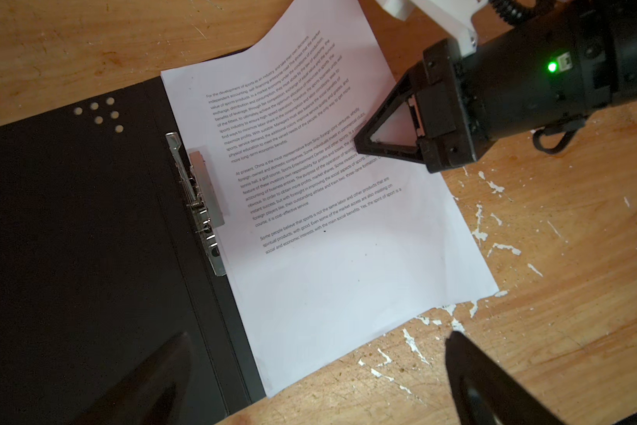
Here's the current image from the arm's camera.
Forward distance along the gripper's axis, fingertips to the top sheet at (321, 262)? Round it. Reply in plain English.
Moving straight along its axis, the tool tip reaches the level of the top sheet after 14 cm.
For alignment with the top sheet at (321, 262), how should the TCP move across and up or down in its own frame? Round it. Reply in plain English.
In the tool frame, pointing the fingers straight at the top sheet at (321, 262) calls for a shift of 1 cm to the right and 8 cm down.
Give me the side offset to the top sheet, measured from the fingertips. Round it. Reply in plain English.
The left/right gap between the gripper fingers and the top sheet measures 1 cm to the right.
